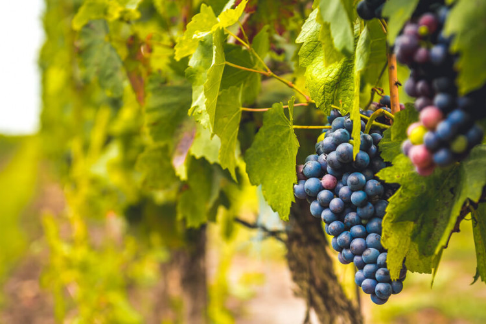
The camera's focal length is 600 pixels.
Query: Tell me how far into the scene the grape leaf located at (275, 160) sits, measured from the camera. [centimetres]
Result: 57.8cm.
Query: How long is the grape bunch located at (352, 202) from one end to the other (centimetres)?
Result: 16.6cm.
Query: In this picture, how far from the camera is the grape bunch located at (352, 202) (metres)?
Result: 0.498m.
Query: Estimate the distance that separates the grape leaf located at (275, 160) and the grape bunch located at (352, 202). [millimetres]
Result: 106mm.
